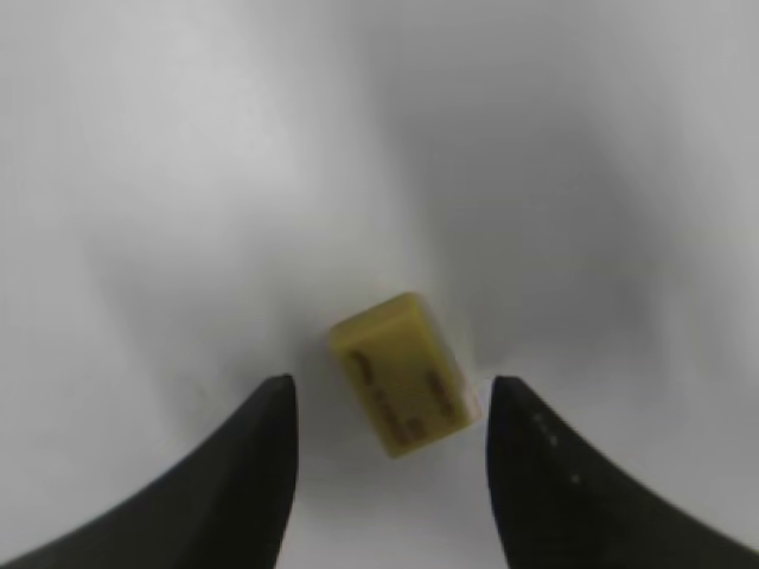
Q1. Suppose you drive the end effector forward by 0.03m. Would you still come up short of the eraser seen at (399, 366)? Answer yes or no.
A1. No

